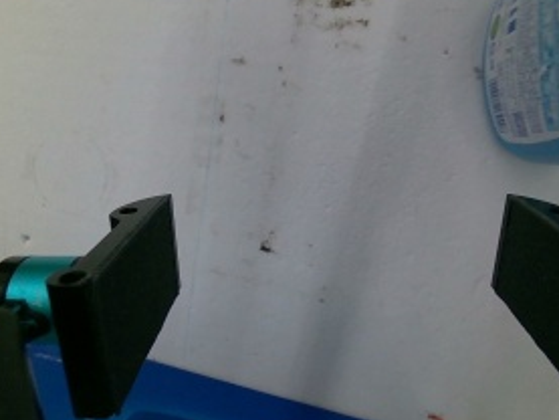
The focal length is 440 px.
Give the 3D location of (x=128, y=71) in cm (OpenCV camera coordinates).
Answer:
(-8.6, -7.9, 25.4)

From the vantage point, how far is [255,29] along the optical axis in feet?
0.774

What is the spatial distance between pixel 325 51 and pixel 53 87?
163mm

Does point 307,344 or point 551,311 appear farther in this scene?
point 307,344

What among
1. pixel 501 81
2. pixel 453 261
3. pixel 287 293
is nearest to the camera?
pixel 501 81

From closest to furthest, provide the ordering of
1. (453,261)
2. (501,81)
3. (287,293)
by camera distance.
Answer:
1. (501,81)
2. (453,261)
3. (287,293)

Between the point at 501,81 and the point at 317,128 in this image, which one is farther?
the point at 317,128

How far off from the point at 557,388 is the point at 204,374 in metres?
0.199

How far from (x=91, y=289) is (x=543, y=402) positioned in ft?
0.824

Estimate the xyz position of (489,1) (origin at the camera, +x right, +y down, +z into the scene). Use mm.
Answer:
(103, -103, 210)

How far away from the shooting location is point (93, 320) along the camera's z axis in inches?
2.78

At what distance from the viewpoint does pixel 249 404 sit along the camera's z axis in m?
0.247

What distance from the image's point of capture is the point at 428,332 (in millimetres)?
236

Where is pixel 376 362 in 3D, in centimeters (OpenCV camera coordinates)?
(5.5, 8.6, 24.5)

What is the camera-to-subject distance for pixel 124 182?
26.3cm

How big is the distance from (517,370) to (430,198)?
4.11 inches

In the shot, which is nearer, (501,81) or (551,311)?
(551,311)

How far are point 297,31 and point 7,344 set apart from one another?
0.209 meters

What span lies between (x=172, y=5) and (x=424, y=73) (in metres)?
0.142

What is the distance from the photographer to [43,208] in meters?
0.277

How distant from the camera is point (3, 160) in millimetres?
278

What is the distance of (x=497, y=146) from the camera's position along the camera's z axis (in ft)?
0.713

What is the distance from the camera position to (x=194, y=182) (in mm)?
254
